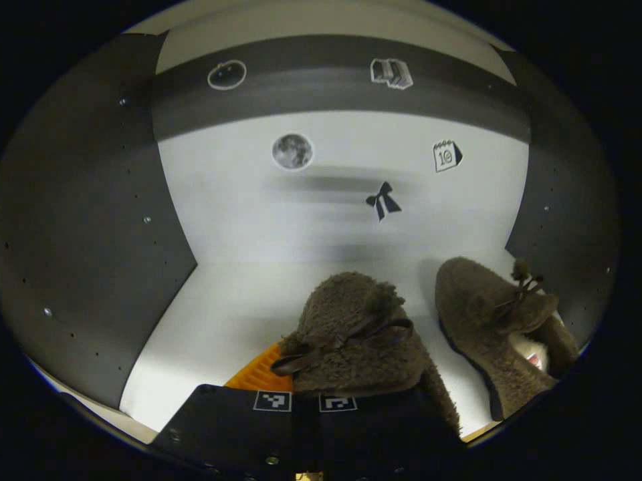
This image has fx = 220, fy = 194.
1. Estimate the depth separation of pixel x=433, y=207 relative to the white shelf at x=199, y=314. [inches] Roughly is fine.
About 2 inches.
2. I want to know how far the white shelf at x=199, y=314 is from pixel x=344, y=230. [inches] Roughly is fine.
About 8 inches.
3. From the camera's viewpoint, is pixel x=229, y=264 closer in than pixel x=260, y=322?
No.
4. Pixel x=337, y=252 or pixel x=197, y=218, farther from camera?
Pixel x=337, y=252.
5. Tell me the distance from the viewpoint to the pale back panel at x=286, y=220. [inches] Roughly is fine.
About 9 inches.
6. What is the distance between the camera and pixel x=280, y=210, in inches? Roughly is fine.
About 9 inches.
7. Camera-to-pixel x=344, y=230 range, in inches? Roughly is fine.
About 10 inches.
